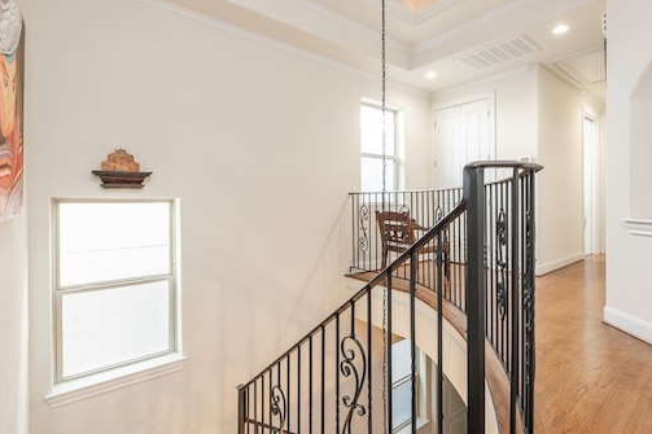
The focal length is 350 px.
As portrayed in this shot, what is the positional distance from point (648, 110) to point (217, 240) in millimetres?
3869

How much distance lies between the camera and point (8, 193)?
1250mm

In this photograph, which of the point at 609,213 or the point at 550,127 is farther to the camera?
the point at 550,127

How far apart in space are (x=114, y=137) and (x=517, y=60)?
4.61m

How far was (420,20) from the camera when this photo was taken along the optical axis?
4.06m

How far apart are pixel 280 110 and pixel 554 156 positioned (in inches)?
151

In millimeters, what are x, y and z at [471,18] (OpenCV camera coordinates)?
(1699, -2316, 3892)

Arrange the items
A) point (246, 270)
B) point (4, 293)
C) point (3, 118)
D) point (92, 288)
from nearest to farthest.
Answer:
point (3, 118)
point (4, 293)
point (92, 288)
point (246, 270)

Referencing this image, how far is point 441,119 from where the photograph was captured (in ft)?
18.5

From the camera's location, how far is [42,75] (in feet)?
9.21

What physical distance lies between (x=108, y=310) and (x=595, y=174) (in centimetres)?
771

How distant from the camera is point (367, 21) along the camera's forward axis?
409cm

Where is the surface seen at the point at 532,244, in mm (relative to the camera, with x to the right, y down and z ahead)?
(852, 110, 1398)

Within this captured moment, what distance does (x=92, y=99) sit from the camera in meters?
3.01

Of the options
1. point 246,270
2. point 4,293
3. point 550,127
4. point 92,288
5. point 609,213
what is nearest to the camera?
point 4,293

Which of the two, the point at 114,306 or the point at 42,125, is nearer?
the point at 42,125

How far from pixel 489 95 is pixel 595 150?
2.93 metres

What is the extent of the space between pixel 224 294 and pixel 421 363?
142 inches

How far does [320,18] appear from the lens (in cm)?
390

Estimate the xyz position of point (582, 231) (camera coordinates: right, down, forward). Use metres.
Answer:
(4.23, 0.23, 5.51)

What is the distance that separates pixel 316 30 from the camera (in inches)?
153

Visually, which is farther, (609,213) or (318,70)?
(318,70)

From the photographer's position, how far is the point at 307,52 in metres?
4.29
